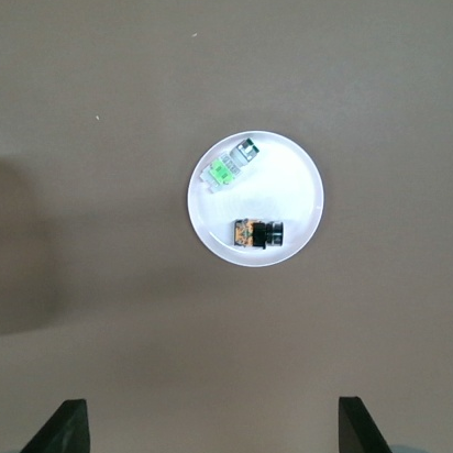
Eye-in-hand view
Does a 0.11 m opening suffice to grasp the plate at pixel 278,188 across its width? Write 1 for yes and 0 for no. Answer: 0
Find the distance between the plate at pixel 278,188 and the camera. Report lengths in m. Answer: 0.587
